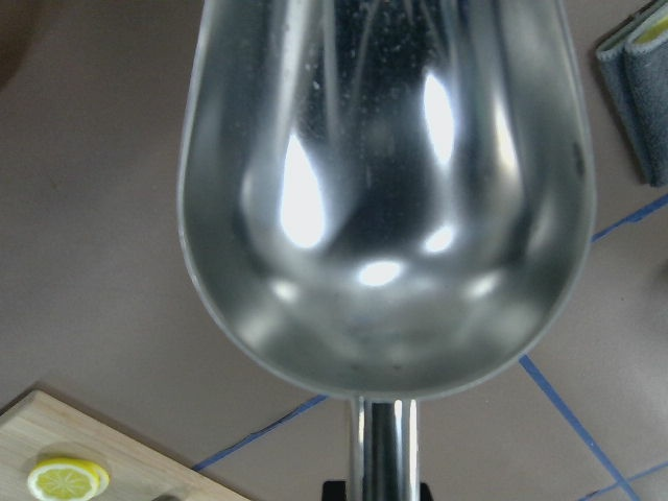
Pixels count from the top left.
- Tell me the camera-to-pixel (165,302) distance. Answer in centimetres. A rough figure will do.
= 37
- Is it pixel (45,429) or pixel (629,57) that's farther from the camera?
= pixel (45,429)
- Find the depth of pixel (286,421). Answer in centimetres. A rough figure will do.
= 47
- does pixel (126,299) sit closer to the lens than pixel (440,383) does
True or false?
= False.
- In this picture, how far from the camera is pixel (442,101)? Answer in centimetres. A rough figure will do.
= 12
